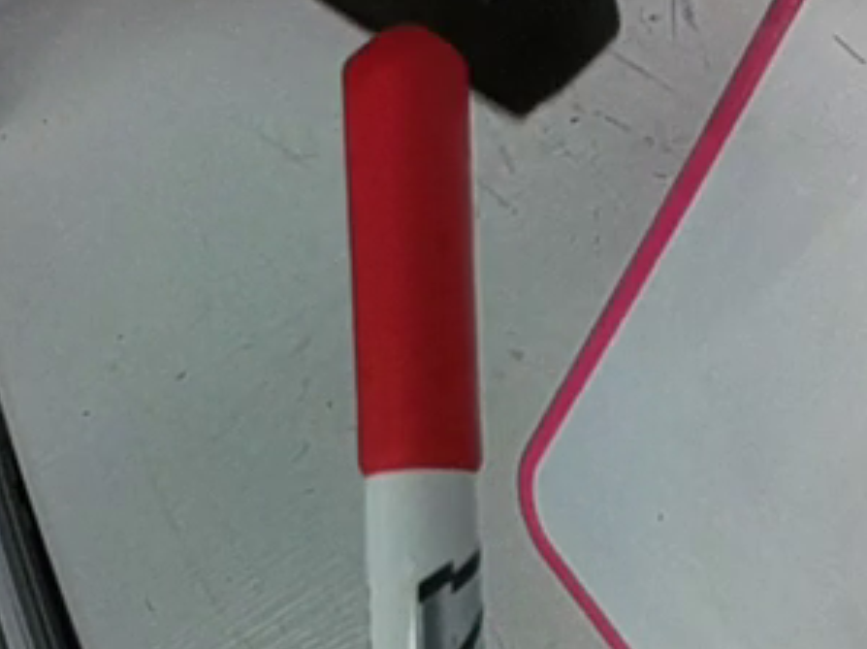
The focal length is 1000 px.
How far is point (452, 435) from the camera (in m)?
0.08
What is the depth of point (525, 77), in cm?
10.4
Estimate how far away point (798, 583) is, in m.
0.22
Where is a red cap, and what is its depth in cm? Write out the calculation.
Location: (408, 82)
Opposite edges: (353, 251), (472, 247)
Size in the image = √((472 − 353)² + (251 − 247)²) = 119 px
Real size ≈ 1.0 cm
Depth = focal length × real size / size in the image = 1000 × 1.0 / 119 = 8.4 cm
